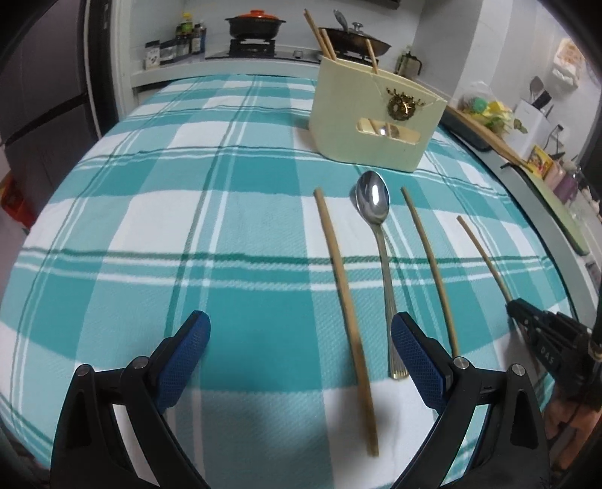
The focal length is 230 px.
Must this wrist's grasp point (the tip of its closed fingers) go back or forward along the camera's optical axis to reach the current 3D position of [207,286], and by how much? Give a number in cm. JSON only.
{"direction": "forward", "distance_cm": 2.1}

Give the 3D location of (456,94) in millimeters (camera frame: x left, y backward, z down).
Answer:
(-682, -665, -672)

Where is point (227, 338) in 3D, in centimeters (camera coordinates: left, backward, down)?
(4.5, -13.2, 5.5)

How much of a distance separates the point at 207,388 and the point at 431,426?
0.489ft

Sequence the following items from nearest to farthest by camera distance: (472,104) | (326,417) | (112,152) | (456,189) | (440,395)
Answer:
1. (440,395)
2. (326,417)
3. (112,152)
4. (456,189)
5. (472,104)

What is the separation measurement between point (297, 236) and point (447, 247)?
6.47 inches

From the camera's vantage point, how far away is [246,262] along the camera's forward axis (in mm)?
169

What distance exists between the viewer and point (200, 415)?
9.8cm

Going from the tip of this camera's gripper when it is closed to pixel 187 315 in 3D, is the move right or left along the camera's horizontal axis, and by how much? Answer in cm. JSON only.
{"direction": "left", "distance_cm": 7.3}

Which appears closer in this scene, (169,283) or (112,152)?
(169,283)

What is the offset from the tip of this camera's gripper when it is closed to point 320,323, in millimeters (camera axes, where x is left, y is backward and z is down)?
(-14, -17, 14)

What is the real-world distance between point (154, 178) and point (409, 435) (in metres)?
0.324

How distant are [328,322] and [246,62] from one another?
0.748m

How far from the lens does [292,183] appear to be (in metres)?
0.235

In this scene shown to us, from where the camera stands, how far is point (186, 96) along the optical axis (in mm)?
405

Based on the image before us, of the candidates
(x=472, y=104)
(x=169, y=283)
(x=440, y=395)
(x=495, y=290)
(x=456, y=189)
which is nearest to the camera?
(x=440, y=395)

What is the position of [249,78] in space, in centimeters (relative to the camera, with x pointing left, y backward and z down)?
(14.7, -53.9, -50.5)

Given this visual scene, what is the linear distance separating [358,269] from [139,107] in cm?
56.8

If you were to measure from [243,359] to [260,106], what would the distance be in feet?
1.389

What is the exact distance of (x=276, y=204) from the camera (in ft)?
0.695

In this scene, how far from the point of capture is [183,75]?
51.2 cm

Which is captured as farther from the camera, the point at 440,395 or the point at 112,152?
the point at 112,152

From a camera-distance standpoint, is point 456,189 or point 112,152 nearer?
point 112,152

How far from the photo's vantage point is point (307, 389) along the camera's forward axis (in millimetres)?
119

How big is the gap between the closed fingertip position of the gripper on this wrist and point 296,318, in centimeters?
2.0

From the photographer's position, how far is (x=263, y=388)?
0.381ft

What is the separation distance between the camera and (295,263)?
0.574 feet
